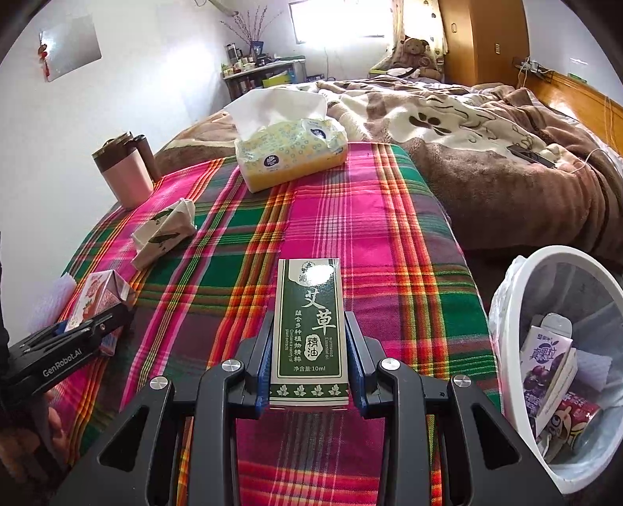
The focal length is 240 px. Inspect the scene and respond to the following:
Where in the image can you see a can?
(577, 416)

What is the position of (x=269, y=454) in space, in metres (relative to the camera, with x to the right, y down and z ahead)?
(-0.022, 0.111, 0.099)

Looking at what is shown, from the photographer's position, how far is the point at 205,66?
1503 mm

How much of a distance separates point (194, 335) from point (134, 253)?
0.171 metres

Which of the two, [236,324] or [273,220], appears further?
[273,220]

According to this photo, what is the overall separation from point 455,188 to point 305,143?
310 mm

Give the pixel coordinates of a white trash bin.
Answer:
[513,325]

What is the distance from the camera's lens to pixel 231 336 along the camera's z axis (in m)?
0.157

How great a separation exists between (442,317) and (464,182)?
1.218 ft

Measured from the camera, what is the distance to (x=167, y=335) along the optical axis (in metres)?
0.163

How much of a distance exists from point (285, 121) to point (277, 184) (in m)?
0.086

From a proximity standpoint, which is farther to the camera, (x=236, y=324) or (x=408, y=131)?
(x=408, y=131)

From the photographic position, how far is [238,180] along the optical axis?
0.317 metres

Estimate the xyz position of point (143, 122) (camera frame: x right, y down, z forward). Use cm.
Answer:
(-104.1, -82.6, 108.8)

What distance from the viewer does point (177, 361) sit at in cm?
14.6

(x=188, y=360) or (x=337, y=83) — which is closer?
(x=188, y=360)

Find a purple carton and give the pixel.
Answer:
(545, 365)

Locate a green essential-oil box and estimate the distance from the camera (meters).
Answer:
(310,325), 0.095 meters

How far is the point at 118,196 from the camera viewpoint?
1.086 ft

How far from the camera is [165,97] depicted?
3.941 ft

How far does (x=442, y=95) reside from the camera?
57.1 centimetres
